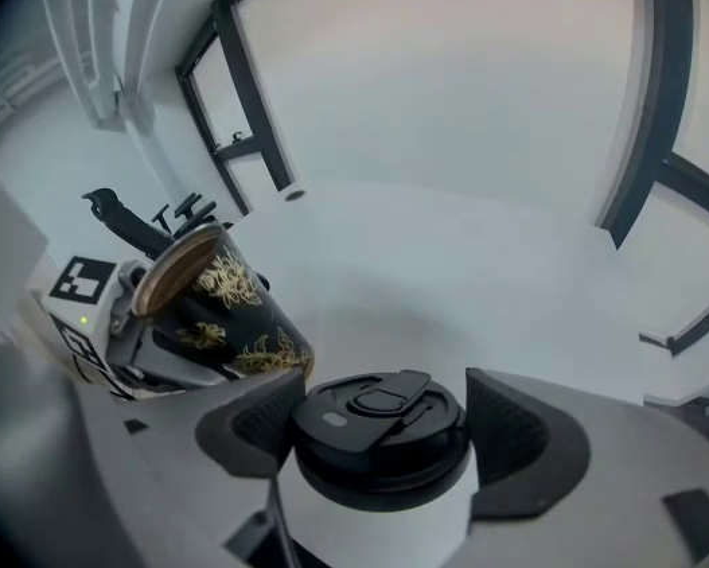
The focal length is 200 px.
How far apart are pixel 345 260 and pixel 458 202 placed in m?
0.27

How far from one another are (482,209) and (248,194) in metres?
1.97

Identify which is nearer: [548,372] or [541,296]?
[548,372]

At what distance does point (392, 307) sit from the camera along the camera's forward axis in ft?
0.86

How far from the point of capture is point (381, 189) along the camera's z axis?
0.48 m

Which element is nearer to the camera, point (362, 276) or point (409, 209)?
point (362, 276)

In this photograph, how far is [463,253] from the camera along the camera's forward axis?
0.29m

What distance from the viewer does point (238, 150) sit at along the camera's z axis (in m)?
1.28

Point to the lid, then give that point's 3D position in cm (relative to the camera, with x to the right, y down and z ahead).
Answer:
(377, 438), at (0.7, 5.5, 6.3)

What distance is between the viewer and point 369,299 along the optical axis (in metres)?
0.28

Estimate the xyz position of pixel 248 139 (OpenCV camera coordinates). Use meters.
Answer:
(-0.753, -0.965, 1.134)

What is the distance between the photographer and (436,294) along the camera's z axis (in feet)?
0.85

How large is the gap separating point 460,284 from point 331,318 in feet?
0.61

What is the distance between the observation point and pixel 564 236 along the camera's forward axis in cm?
24.9

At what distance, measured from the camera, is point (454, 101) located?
1.527ft

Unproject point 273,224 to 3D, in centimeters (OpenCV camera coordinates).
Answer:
(-21.1, -15.2, 50.2)

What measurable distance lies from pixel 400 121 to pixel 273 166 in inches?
32.97

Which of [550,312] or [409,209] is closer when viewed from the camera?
[550,312]
